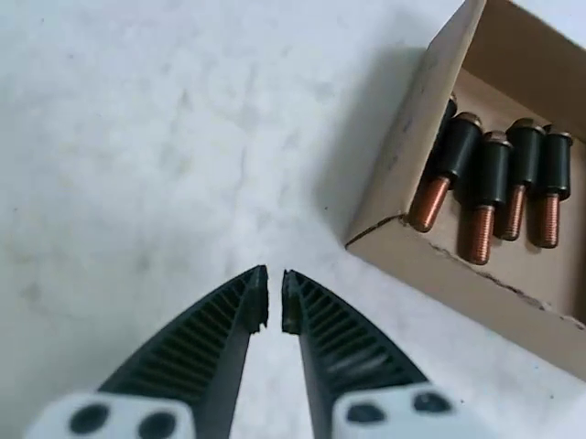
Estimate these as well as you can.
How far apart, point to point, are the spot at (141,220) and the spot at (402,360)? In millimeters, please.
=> 128
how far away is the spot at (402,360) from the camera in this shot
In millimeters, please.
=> 91
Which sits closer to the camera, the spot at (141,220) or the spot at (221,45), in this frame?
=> spot at (141,220)
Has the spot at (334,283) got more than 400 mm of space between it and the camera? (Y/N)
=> N
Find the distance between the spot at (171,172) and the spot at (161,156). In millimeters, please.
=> 9
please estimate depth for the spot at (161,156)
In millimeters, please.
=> 189
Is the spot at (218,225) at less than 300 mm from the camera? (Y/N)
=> Y
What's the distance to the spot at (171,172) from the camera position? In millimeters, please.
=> 188
